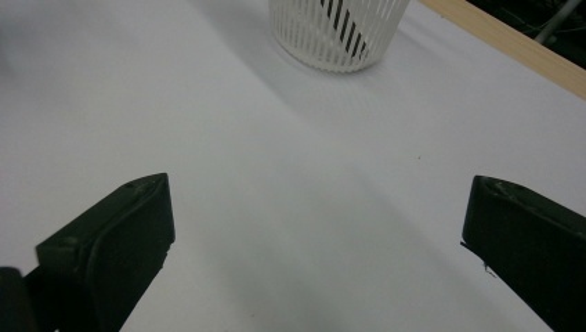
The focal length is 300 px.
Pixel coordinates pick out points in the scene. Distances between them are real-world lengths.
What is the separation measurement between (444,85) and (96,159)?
314 millimetres

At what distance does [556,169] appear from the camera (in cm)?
25.0

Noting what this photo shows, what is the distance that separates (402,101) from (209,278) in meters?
0.222

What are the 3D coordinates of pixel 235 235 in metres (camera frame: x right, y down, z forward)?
(-0.038, 0.048, 0.204)

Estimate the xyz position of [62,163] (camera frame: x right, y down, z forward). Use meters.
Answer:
(-0.172, -0.001, 0.223)

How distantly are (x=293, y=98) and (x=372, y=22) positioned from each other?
8.9cm

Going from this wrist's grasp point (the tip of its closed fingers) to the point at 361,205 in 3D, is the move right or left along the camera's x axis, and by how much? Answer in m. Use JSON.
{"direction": "right", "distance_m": 0.042}

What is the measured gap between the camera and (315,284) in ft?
0.627

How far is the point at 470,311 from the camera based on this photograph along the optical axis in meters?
0.188

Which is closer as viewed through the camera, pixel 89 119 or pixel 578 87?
pixel 89 119

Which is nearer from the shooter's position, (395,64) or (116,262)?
(116,262)

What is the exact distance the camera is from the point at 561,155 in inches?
10.17

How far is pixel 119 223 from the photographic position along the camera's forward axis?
0.062 m

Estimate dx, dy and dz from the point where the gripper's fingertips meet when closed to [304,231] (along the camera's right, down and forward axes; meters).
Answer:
(0.000, 0.039, 0.096)

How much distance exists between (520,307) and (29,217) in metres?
0.328

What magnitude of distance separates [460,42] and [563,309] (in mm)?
340

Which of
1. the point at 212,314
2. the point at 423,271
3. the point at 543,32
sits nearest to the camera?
the point at 212,314

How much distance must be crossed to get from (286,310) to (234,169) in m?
0.106

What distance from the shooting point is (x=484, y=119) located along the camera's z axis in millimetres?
273

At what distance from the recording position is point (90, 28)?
0.304 metres

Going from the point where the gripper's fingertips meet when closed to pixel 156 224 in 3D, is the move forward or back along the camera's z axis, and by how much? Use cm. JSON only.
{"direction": "back", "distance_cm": 3.7}

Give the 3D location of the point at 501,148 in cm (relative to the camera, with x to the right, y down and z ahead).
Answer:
(18.0, -1.5, 25.8)

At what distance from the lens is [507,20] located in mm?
1392

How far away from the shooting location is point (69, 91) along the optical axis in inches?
10.20

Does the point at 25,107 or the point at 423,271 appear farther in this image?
the point at 25,107

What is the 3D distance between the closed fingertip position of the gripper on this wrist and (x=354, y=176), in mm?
128

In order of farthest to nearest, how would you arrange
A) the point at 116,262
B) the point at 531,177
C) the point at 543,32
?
the point at 543,32 → the point at 531,177 → the point at 116,262
